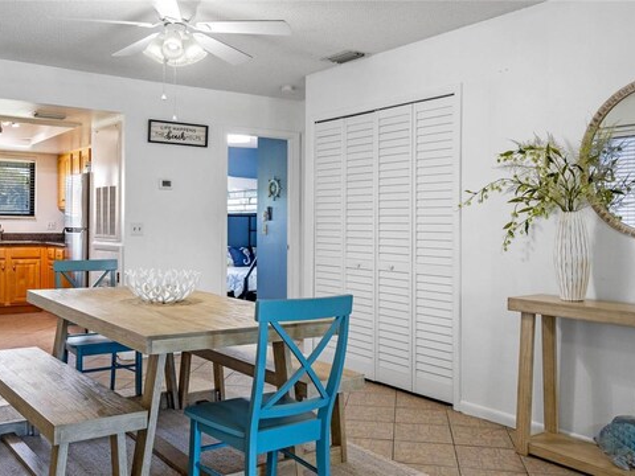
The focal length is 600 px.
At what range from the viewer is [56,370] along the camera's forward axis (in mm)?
2728

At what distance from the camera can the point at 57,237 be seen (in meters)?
8.13

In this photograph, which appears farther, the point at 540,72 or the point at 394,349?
the point at 394,349

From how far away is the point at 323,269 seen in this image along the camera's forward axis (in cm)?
482

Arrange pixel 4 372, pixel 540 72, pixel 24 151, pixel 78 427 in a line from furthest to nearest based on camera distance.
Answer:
pixel 24 151, pixel 540 72, pixel 4 372, pixel 78 427

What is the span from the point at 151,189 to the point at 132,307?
8.31ft

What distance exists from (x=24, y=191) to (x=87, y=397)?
6587 mm

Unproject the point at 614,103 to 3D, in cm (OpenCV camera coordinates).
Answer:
(144, -65, 300)

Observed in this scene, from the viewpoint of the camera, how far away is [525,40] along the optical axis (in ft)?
11.2

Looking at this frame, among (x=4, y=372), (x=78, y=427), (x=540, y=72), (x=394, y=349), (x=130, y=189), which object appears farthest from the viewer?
(x=130, y=189)

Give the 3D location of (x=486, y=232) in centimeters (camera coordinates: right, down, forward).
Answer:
(99, -4, 361)

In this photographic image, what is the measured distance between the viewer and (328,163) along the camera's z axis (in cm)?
475

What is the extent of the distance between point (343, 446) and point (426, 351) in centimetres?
127

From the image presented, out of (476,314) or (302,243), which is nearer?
(476,314)

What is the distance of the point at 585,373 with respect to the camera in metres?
3.14

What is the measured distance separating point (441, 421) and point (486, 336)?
0.56m

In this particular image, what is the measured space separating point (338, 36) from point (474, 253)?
1637mm

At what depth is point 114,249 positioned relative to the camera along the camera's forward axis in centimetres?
514

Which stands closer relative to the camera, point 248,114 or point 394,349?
point 394,349

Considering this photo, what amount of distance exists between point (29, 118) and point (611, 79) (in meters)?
4.65

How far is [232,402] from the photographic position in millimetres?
2345

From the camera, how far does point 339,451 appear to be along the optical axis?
288cm

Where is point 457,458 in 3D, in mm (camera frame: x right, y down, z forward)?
(682, 1079, 2996)
